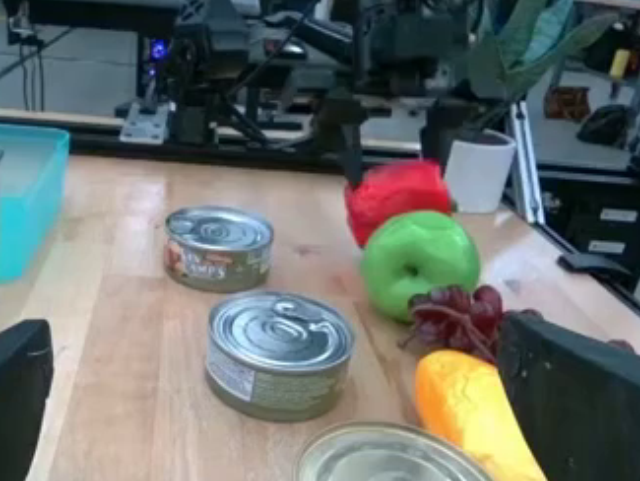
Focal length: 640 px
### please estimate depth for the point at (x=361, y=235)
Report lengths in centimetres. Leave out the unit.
52.5

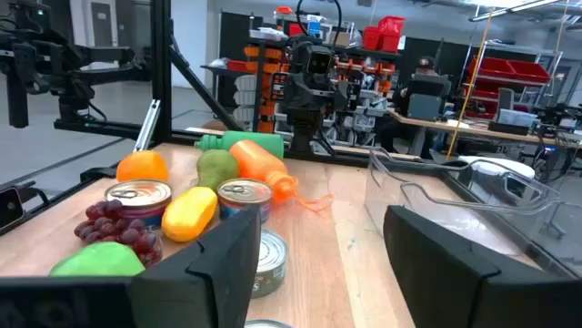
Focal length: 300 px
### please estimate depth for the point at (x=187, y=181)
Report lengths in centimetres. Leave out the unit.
55.9

